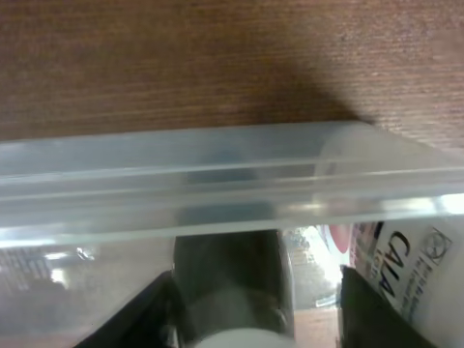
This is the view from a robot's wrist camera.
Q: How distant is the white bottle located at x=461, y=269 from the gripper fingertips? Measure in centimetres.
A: 5.7 centimetres
